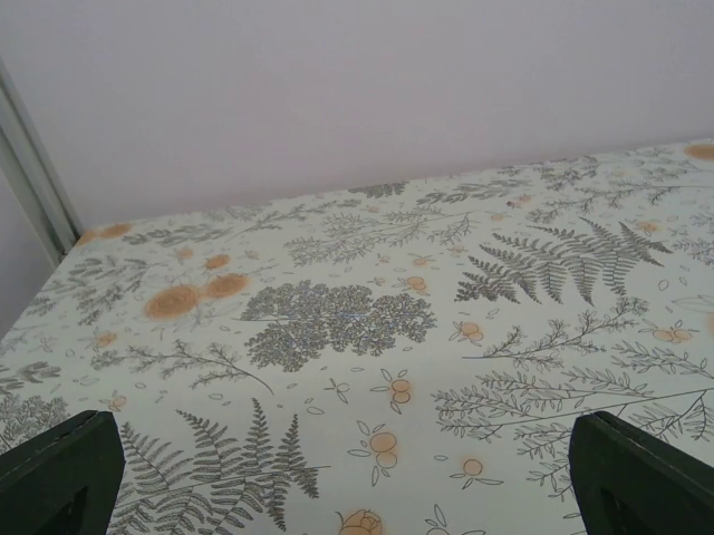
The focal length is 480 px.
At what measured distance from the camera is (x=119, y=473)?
3.71 inches

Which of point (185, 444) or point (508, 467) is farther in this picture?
point (185, 444)

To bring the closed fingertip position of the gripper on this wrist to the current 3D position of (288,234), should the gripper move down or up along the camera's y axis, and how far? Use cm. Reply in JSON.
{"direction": "up", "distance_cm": 6.3}

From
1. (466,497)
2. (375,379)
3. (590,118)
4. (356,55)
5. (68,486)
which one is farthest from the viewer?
(590,118)

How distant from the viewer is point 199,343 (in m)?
0.308

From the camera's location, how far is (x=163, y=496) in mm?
220

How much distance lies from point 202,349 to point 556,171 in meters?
0.356

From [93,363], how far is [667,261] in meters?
0.384

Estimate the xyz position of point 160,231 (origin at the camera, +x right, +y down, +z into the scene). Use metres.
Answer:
(-0.187, -0.034, 0.449)

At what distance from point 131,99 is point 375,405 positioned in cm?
35.4

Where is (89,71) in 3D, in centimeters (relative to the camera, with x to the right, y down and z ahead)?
(-23.4, -17.2, 41.0)

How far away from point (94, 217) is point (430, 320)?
37.3 centimetres

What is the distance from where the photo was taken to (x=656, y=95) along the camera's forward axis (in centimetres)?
46.5

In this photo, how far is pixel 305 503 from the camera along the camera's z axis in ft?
0.694

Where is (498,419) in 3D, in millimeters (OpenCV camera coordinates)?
(69, 74, 238)

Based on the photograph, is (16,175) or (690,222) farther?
(16,175)

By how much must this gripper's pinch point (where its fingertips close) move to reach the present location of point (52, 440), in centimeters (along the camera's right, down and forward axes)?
(-4.8, -0.5, -1.8)

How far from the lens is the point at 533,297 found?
1.026 feet

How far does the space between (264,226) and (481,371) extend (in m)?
0.242

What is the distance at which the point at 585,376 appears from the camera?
0.840 feet

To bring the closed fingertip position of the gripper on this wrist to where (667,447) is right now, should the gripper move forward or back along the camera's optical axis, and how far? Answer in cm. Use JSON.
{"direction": "back", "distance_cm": 2.1}

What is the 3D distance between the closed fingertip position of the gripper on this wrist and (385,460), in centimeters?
14.3

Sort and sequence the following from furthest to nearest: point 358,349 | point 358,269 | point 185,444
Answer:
1. point 358,269
2. point 358,349
3. point 185,444

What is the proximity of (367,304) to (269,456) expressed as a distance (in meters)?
0.123

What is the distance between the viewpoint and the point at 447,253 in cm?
36.6

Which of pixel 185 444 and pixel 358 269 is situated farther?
pixel 358 269

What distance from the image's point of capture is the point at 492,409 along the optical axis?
0.800ft
